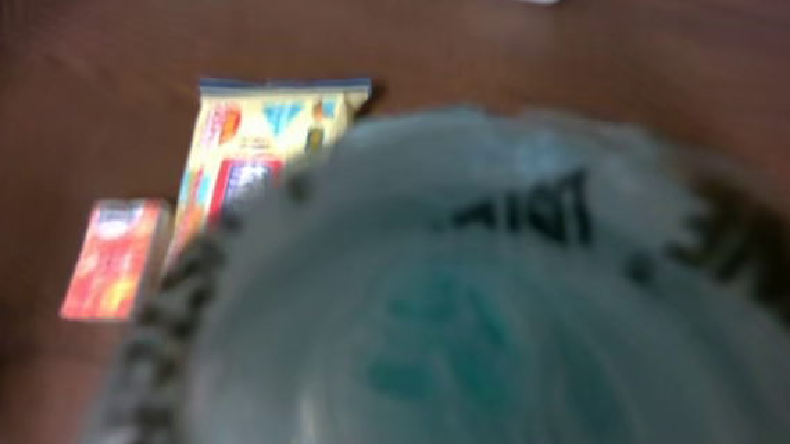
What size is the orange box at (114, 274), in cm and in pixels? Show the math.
Actual size ~ 7.8 cm
Edge pixels: (100, 319), (138, 200)
Size in the image = sqrt((138 - 100)**2 + (319 - 200)**2) = 125 px
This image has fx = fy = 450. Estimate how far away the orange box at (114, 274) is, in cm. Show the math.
Distance = focal length * actual size / size in the image = 450 * 7.8 / 125 = 28.1 cm
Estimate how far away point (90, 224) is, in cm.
30.0
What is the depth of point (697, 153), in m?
0.32
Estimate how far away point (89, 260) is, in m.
0.29
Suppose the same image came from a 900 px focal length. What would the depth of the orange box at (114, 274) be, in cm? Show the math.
Distance = focal length * actual size / size in the image = 900 * 7.8 / 125 = 56.2 cm
